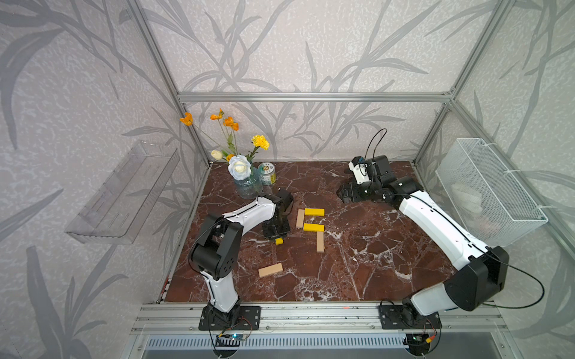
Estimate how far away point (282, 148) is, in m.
1.218
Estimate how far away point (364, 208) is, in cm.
103.5
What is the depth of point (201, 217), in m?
1.021
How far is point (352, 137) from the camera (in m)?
1.169
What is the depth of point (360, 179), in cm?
72.2
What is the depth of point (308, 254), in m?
0.900
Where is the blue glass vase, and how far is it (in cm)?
(246, 188), 108.6 cm
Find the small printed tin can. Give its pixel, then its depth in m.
(266, 170), 1.076 m
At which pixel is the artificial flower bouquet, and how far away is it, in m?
(240, 168), 0.756 m
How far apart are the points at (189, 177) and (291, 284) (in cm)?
72.1
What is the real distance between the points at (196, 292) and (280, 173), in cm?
64.5
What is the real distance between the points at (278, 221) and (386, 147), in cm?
78.1
